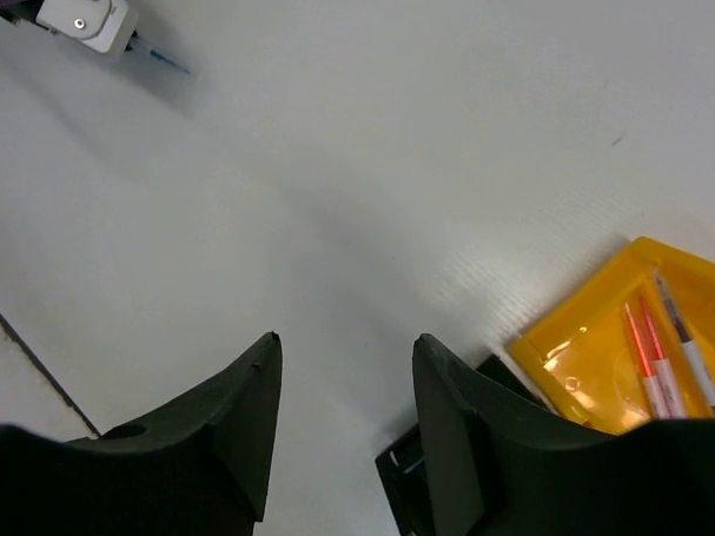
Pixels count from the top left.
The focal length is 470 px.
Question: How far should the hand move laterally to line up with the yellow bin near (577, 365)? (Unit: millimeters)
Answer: Should be 166 mm to the right.

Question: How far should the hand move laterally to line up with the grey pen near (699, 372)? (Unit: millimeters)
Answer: Should be 235 mm to the right.

